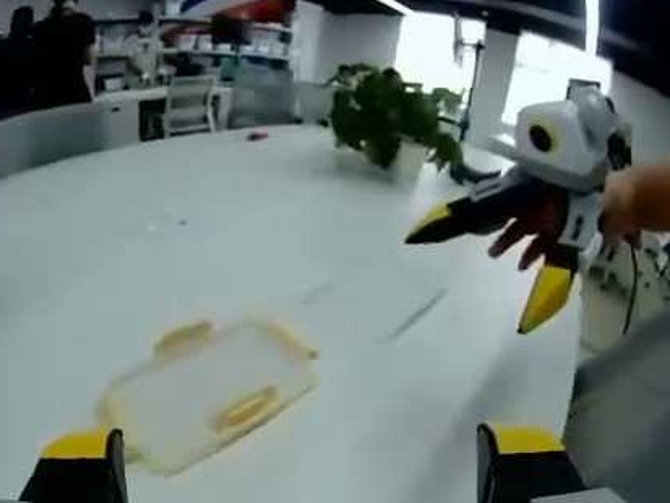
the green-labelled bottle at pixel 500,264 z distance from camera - not in view
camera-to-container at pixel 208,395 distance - 26 cm
